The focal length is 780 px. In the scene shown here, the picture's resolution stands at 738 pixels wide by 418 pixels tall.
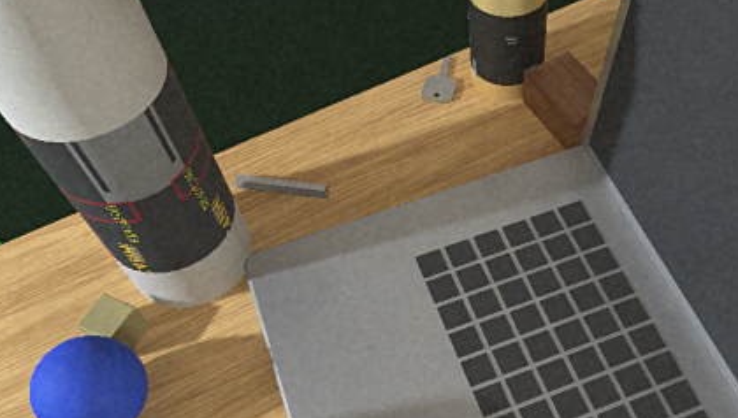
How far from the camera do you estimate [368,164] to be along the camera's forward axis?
53.8 cm

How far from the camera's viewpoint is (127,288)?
50.4 centimetres

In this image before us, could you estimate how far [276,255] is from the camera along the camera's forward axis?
19.23 inches

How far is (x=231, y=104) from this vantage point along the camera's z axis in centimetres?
91.0

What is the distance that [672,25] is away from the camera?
0.380 meters

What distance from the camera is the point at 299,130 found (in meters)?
0.564

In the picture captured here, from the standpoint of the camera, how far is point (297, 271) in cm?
47.9

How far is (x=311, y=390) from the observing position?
431mm
